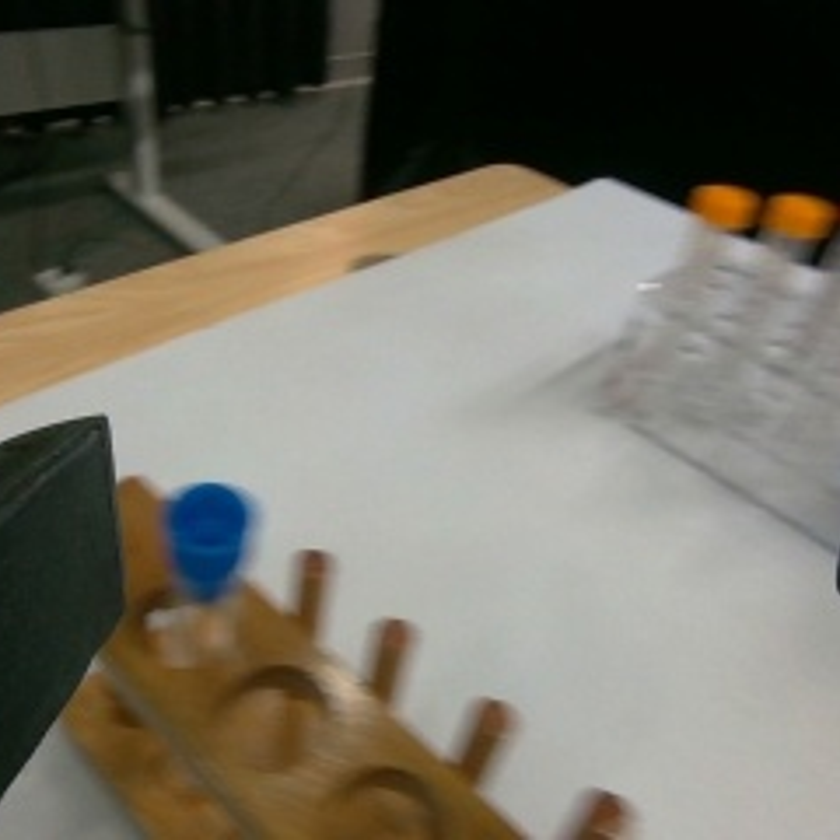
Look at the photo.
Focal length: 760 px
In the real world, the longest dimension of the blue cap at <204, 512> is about 2.2 centimetres.
